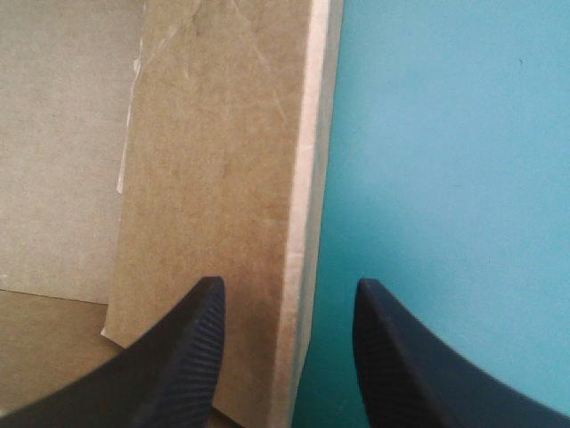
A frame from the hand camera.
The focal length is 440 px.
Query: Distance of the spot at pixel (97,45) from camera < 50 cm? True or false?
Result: True
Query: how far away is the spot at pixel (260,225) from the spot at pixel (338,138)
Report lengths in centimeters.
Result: 10.5 cm
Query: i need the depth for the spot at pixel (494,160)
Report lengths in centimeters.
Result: I'd estimate 21.0 cm.
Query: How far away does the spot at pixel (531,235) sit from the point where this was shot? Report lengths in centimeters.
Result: I'd say 20.6 cm.
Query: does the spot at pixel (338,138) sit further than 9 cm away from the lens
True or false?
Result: True
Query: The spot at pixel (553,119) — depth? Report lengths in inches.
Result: About 8.1 in from the camera.
